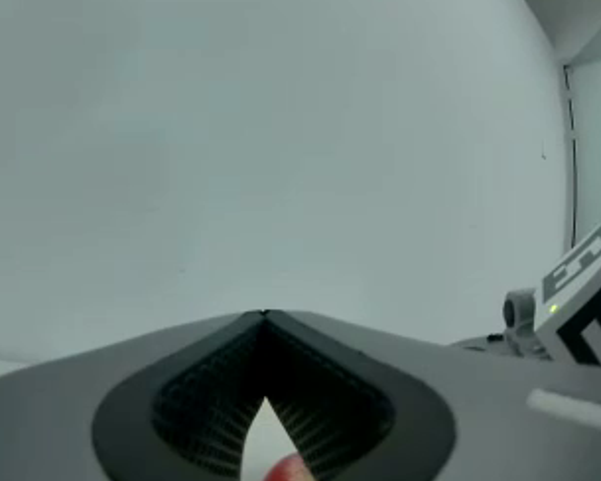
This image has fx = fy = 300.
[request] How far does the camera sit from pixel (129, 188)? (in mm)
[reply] 361 millimeters
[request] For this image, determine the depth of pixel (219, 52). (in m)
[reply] 0.395 meters
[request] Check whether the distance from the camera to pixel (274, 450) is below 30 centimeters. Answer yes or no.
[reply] no
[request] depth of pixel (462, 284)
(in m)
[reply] 0.892 meters
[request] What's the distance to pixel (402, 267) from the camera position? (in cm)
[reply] 70.4 centimeters
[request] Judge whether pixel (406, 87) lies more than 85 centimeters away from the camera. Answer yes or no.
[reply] no
